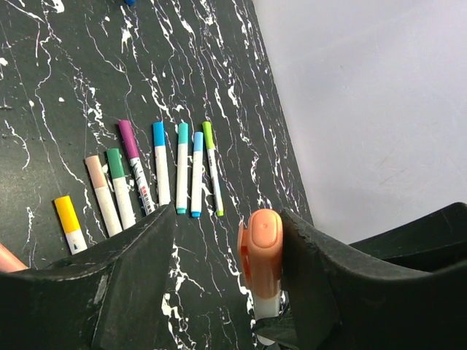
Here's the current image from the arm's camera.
Which one is farther, camera-wise: the orange cap at (260,240) or the yellow cap at (70,224)? Answer in a sentence.
It would be the yellow cap.
I'm curious how wide the orange cap at (260,240) is. Tell me briefly.
Around 0.7 in, I'd say.
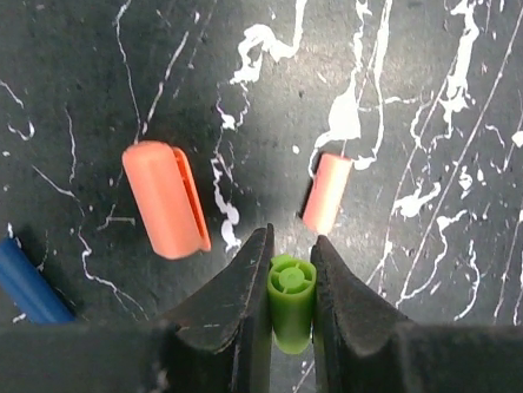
I'm curious how wide the peach cap at (159,174) is. Tell me briefly.
Around 0.8 in, I'd say.
